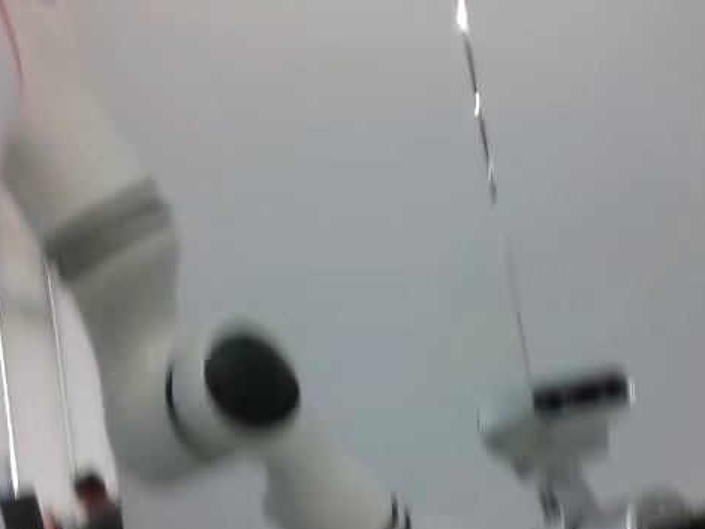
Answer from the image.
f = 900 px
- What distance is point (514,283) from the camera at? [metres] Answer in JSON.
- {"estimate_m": 0.888}
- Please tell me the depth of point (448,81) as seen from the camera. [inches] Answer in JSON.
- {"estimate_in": 36.3}
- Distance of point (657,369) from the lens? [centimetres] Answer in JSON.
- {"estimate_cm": 86.3}
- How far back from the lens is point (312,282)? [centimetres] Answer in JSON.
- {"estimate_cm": 90.2}
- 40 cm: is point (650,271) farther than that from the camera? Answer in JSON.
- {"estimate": true}
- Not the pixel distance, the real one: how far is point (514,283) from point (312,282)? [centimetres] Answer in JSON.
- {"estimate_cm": 20.0}
